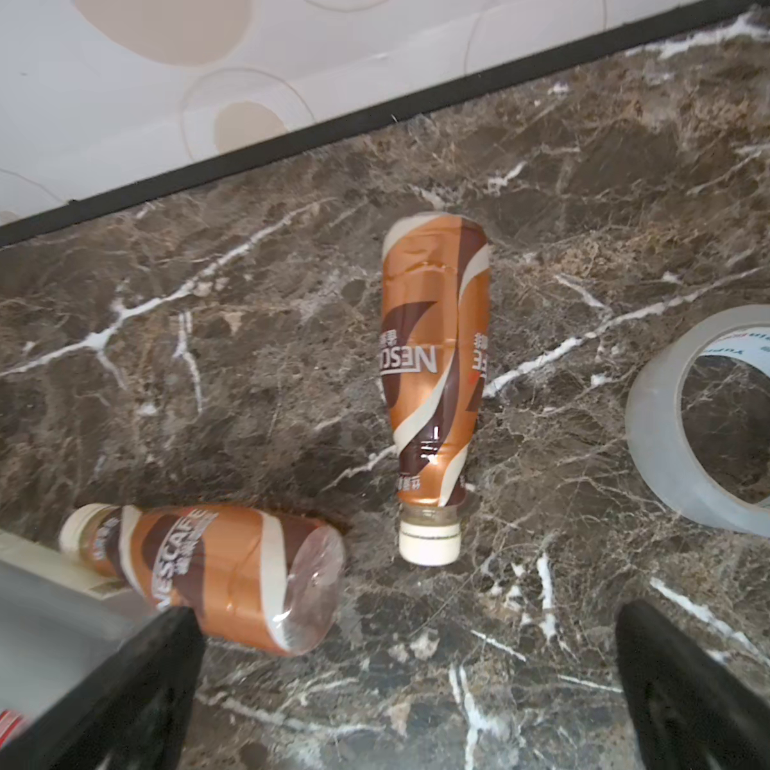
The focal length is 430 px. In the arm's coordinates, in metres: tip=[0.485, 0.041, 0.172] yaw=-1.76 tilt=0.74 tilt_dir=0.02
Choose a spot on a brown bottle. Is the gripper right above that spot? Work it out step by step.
Brown bottle: at (436, 249)
Where the gripper would land: (450, 554)
Gap right in the picture ≈ 0.001 m
Gap up in the picture ≈ 0.136 m
Picture right, in the arm's axes = (cos(yaw), sin(yaw)) = (cos(-1.76), sin(-1.76)) = (-0.188, -0.982)
Picture up, in the arm's axes = (-sin(yaw), cos(yaw)) = (0.982, -0.188)
Move = gap right × picture right + gap up × picture up = 0.001 × (-0.188, -0.982) + 0.136 × (0.982, -0.188) = (0.133, -0.027) m
Target = tip + move = (0.485, 0.041) + (0.133, -0.027) = (0.618, 0.014) m
Distance to move = √(0.133² + (-0.027)²) = 0.136 m
Lined up (within 0.02 m)? 0.136 ≥ 0.02, so no
